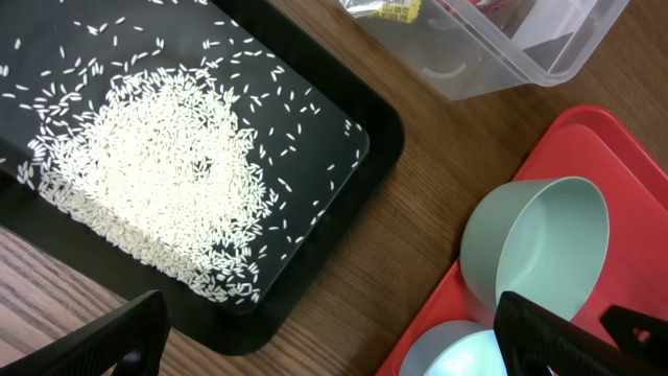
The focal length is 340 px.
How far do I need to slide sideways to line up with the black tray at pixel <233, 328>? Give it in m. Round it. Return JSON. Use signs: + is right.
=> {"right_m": -0.07}
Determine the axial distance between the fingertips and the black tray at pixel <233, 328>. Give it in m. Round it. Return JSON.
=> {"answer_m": 0.09}
